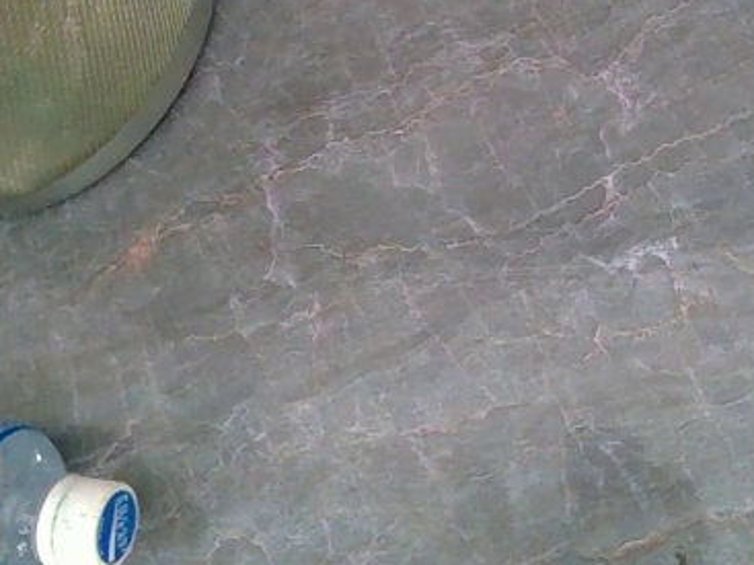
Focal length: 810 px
To spot the bottle at <60, 522> near the end of an edge-to-edge sweep of the photo, should the sweep begin at the right or left edge?
right
If this photo were printed across a two-page spread, which page would the bottle at <60, 522> be on, right or left?
left
